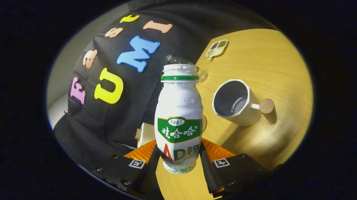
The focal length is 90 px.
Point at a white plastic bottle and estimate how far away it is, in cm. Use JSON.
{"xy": [179, 116], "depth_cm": 7.8}
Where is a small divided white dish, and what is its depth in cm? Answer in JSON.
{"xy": [217, 48], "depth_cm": 42.6}
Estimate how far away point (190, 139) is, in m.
0.087
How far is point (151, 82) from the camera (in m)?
0.674
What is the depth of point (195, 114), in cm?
8.4
